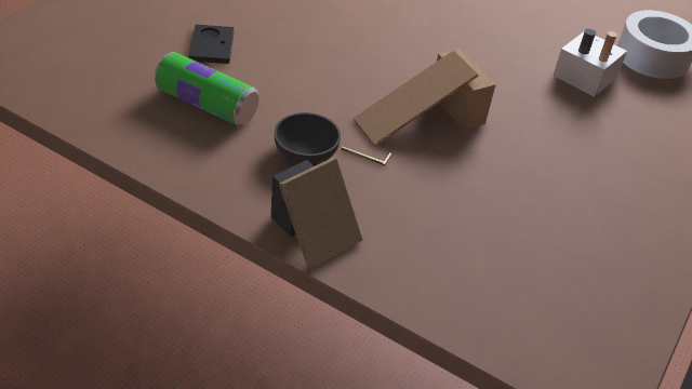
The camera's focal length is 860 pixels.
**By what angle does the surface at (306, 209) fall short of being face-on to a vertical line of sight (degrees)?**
54 degrees

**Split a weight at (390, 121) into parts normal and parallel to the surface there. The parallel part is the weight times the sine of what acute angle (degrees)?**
27 degrees

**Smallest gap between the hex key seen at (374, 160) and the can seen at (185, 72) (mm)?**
123 mm

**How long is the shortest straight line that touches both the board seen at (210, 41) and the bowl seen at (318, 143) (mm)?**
171 mm

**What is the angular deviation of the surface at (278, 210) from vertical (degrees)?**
0 degrees

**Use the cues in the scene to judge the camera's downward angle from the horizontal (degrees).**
44 degrees

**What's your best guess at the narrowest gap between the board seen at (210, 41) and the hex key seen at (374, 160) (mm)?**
228 mm

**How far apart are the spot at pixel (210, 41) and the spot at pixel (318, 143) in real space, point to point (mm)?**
255 mm

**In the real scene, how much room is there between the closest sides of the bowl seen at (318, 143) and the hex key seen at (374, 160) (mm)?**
13 mm

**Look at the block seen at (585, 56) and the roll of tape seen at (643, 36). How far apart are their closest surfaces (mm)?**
38 mm

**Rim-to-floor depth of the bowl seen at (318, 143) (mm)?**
28 mm

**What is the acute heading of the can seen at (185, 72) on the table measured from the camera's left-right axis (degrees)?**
30 degrees

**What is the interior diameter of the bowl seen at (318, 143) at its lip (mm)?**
77 mm

